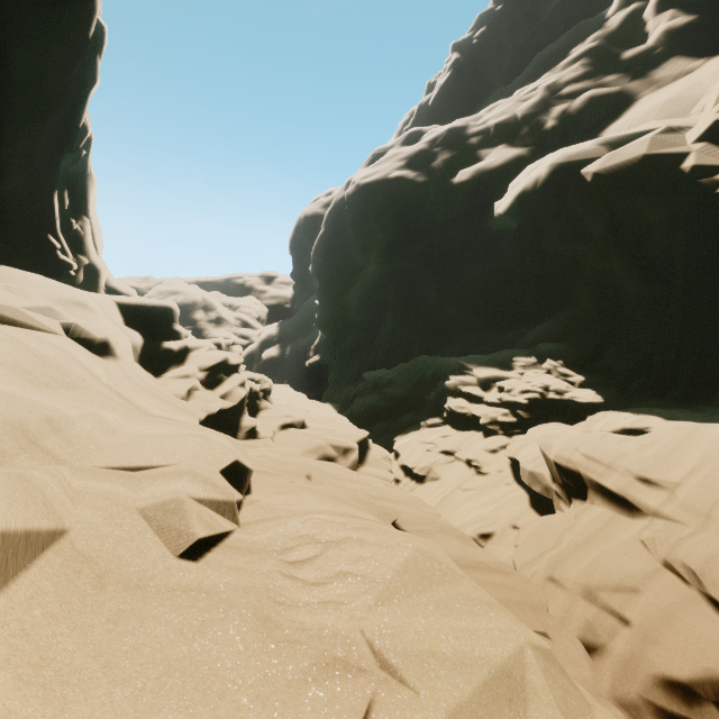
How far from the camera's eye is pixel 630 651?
624 cm

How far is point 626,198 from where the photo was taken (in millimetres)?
18047

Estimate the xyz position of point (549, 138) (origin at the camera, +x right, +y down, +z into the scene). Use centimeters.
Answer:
(1675, -1942, 3162)

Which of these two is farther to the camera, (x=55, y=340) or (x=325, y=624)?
(x=55, y=340)

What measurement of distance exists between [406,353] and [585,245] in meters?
18.2

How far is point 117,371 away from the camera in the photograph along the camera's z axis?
5.73 metres

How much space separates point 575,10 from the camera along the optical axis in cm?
4672

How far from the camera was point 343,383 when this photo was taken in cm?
4625

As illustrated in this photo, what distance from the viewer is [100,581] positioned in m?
1.49

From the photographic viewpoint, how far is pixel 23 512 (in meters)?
1.22

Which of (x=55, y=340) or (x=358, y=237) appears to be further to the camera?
(x=358, y=237)

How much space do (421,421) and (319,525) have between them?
66.2ft

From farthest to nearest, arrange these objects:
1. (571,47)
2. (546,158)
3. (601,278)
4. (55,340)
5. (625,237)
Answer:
1. (571,47)
2. (546,158)
3. (601,278)
4. (625,237)
5. (55,340)

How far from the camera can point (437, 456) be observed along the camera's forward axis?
56.9 feet

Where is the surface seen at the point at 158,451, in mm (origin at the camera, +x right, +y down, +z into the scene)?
(-1570, 717, 2814)

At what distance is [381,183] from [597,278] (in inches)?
1048

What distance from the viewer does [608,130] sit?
89.7 feet

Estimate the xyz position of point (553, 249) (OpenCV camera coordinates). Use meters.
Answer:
(12.44, -7.03, 23.08)

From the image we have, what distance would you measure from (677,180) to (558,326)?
337 inches

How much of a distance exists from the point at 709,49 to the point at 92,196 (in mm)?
42712

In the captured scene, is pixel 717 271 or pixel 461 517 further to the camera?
pixel 717 271

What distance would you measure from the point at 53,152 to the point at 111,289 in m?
12.2

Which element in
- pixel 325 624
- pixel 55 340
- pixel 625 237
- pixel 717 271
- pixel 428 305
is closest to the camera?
pixel 325 624
